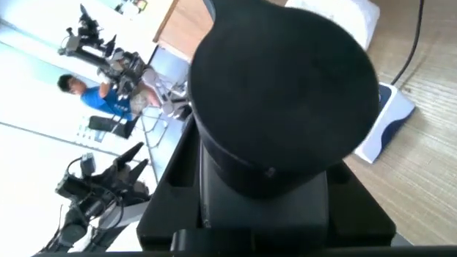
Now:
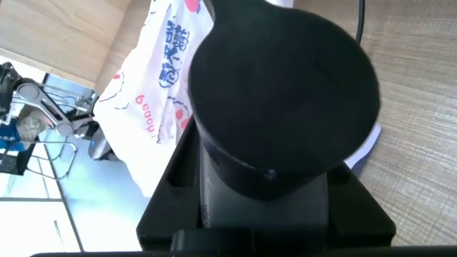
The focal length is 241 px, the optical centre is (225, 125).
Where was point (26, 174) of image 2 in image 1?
[130, 139]
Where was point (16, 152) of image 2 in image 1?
[125, 121]
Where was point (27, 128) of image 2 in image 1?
[136, 103]
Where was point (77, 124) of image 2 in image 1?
[176, 106]
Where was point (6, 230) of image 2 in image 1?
hidden
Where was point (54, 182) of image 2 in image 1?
[147, 149]
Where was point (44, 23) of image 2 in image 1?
[190, 27]
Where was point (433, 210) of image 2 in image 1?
[435, 151]
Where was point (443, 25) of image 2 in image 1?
out of view
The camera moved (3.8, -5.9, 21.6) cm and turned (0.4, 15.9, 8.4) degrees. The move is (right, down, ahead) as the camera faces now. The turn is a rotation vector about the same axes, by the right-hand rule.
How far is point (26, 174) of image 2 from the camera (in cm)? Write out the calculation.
Match in image 1: (130, 139)
Lens distortion: small
With the camera's turn undone = (130, 139) rotated by (-0.4, -15.9, -8.4) degrees = (45, 165)
Parallax in x = 45 - 26 = 19 px
Pixels from centre = 45 - 225 = -180 px
Depth = (focal length * move right - pixels from centre * move ahead) / parallax = (241 * 3.8 - (-180) * 21.6) / 19 = (915.8 - (-3888)) / 19 = 4803.8 / 19 = 252.8 cm
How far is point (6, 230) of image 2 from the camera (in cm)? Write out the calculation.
Match in image 1: hidden, so can't triangulate
Depth ~ 211.9 cm
